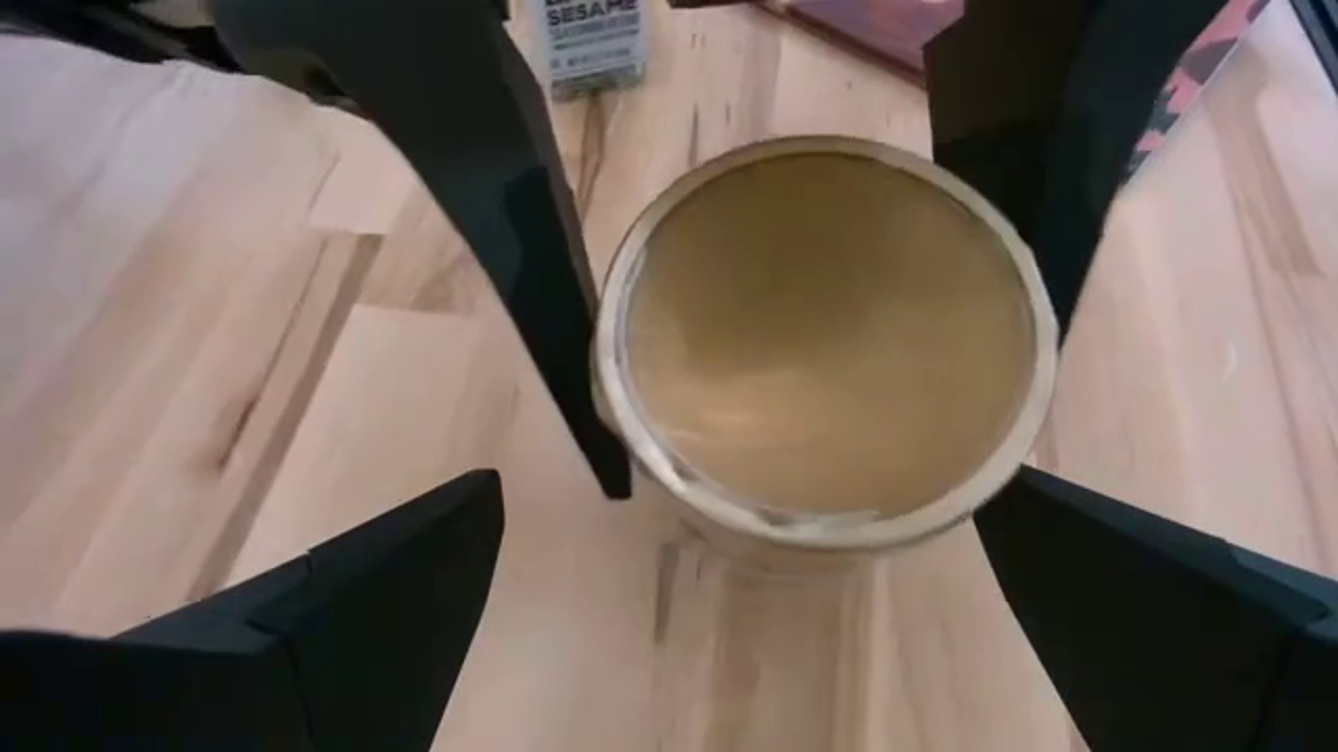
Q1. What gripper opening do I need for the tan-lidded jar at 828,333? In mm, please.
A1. roughly 59 millimetres

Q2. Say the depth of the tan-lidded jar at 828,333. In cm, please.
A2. roughly 9.6 centimetres

